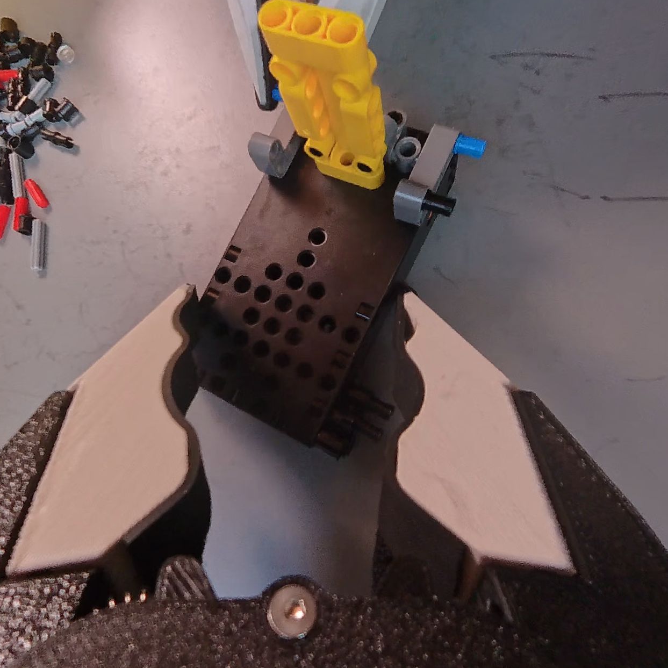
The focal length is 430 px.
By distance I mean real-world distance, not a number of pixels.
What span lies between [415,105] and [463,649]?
173mm

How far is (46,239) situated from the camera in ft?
0.620

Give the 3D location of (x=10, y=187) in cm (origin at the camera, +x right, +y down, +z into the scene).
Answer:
(-15.2, -6.9, 19.3)

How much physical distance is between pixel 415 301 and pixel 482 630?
87 millimetres

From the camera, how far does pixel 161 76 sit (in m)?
0.194

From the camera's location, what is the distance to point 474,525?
6.8 cm

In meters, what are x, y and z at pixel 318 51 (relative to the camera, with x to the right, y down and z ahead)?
(-0.004, -0.060, 0.093)

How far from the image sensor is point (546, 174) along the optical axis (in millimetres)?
156

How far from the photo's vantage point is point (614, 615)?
5.8cm

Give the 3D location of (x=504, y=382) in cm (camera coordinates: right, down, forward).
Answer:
(3.7, 1.1, 9.7)

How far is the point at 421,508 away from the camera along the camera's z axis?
0.070 metres

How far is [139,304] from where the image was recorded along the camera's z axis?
0.575ft

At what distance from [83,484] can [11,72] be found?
0.779 ft

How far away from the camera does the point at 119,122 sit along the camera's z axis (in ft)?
0.634

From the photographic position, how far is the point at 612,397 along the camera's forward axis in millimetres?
141
